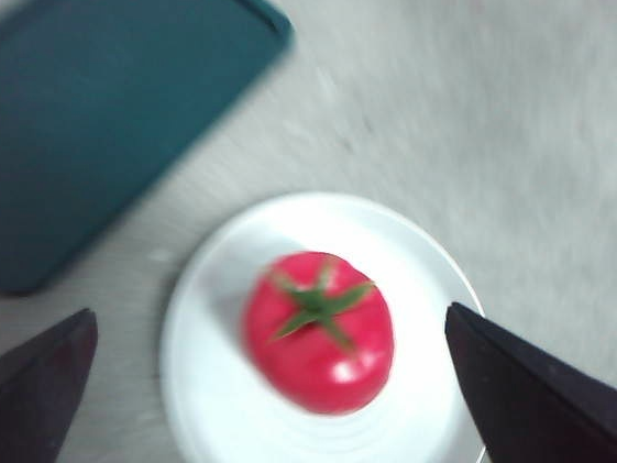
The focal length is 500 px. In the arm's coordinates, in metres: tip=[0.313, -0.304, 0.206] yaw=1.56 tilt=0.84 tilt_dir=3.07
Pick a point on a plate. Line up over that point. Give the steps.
Plate: pixel (229, 418)
Going straight down, the gripper lands at: (253, 397)
Error right in the picture ≈ -0.013 m
Error up in the picture ≈ -0.011 m
Picture right, in the arm's axes = (cos(yaw), sin(yaw)) = (cos(1.56), sin(1.56)) = (0.011, 1.000)
Picture up, in the arm's axes = (-sin(yaw), cos(yaw)) = (-1.000, 0.011)
Move = error right · picture right + error up · picture up = -0.013 · (0.011, 1.000) + (-0.011) · (-1.000, 0.011) = (0.011, -0.013) m
Target = tip + move = (0.313, -0.304) + (0.011, -0.013) = (0.324, -0.317) m
Length of the move = √(0.011² + (-0.013)²) = 0.017 m
Lined up before the move (within 0.02 m)? 0.017 < 0.02, so yes
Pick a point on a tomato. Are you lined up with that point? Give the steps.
Tomato: pixel (317, 322)
Going straight down, the gripper lands at: (253, 397)
Error right in the picture ≈ 0.028 m
Error up in the picture ≈ 0.026 m
Picture right, in the arm's axes = (cos(yaw), sin(yaw)) = (cos(1.56), sin(1.56)) = (0.011, 1.000)
Picture up, in the arm's axes = (-sin(yaw), cos(yaw)) = (-1.000, 0.011)
Move = error right · picture right + error up · picture up = 0.028 · (0.011, 1.000) + 0.026 · (-1.000, 0.011) = (-0.026, 0.028) m
Target = tip + move = (0.313, -0.304) + (-0.026, 0.028) = (0.287, -0.276) m
Length of the move = √((-0.026)² + 0.028²) = 0.038 m
Lined up (within 0.02 m)? 0.038 ≥ 0.02, so no
